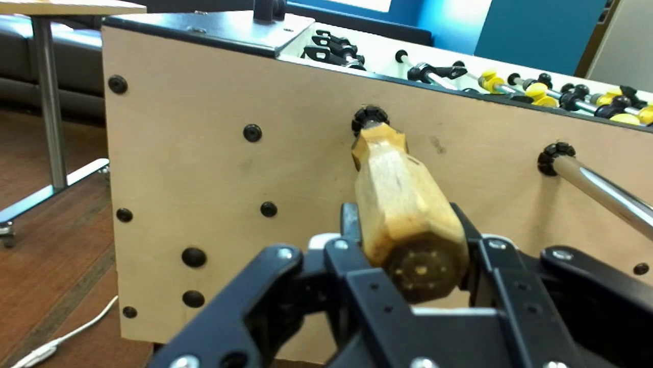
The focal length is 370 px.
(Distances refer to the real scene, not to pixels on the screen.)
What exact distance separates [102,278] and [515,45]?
218.3 cm

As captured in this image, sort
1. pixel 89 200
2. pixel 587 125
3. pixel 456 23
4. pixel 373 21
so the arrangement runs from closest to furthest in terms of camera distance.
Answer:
pixel 587 125
pixel 89 200
pixel 456 23
pixel 373 21

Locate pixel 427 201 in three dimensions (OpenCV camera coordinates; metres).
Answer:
(0.035, 0.006, 0.134)

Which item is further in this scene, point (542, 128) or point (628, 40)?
point (628, 40)

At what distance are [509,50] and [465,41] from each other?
28.0cm

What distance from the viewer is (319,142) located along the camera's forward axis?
0.957 ft

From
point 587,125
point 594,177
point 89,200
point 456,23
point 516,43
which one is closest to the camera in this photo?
point 594,177

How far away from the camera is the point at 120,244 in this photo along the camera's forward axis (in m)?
0.331

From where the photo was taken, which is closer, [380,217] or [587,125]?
[380,217]

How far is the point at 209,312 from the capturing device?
9.3cm

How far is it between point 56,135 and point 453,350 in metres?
1.759

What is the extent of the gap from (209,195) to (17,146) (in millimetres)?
2260

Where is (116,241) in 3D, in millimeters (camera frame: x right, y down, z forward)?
(-187, 49, 329)

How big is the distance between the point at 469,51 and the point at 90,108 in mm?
2229

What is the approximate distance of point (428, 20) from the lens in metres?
3.247

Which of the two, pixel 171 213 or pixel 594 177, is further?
pixel 171 213

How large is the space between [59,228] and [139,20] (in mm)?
1515

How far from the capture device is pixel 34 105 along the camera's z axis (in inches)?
86.79

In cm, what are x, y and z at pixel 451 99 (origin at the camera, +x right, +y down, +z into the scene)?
(9.0, -6.4, 27.7)

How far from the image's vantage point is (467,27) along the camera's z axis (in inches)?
86.68

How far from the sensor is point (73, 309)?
1.128 meters

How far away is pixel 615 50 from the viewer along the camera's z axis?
417.5cm

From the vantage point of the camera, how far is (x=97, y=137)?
7.284 feet
